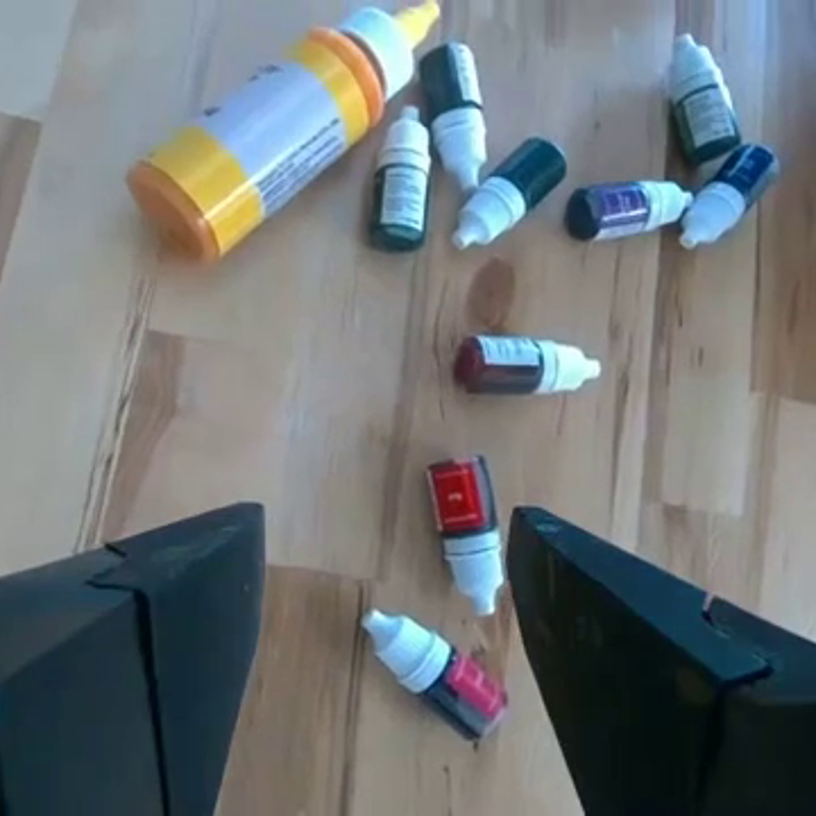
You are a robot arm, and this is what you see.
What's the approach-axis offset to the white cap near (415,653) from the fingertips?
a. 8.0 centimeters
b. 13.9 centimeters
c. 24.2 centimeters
a
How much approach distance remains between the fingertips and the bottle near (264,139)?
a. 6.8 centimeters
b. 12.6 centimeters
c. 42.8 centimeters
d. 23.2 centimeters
b
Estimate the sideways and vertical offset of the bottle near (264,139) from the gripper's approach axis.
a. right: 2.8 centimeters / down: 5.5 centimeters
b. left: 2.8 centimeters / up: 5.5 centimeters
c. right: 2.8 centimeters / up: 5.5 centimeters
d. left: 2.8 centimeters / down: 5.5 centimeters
b
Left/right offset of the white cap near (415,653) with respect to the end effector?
Right: 1.6 centimeters
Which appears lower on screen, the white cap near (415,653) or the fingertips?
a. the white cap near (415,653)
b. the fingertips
a
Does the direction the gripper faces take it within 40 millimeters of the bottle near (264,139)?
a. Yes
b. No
b
